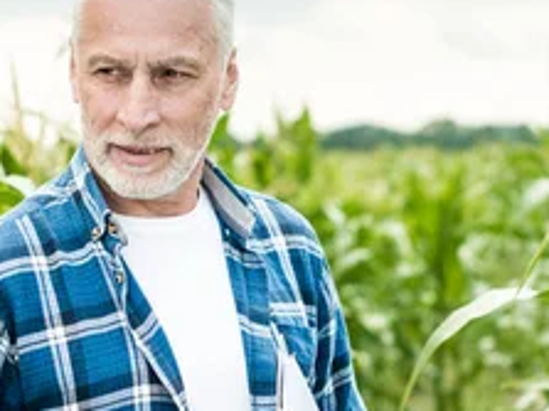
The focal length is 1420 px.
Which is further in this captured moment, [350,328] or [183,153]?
[350,328]

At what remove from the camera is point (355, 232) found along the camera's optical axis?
6.63m

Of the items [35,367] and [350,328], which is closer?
[35,367]

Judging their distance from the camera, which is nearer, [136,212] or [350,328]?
[136,212]

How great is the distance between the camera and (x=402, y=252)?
6888mm

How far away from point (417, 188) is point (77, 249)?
5008 mm

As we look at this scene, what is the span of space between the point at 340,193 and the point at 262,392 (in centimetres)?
689

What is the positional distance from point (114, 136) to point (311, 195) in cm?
534

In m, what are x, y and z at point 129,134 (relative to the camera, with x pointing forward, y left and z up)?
(1.86, 0.19, 0.09)

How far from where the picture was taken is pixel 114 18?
185cm

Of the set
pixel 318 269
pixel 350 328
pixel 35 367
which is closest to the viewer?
pixel 35 367

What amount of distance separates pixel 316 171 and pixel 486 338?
203 cm

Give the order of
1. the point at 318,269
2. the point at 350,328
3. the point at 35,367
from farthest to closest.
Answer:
the point at 350,328
the point at 318,269
the point at 35,367

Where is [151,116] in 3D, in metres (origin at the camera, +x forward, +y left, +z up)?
(1.86, 0.16, 0.11)

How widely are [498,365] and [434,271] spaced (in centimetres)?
94

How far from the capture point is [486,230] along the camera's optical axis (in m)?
7.12

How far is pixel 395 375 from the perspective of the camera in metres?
6.71

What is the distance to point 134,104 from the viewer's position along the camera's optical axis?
185 centimetres

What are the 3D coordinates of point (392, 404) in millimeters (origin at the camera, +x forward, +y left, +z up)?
(6669, -556, -937)

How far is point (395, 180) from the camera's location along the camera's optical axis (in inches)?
434

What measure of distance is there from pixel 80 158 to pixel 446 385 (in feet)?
16.7

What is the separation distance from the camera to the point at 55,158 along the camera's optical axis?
3.51 meters

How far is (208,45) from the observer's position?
1.90 metres
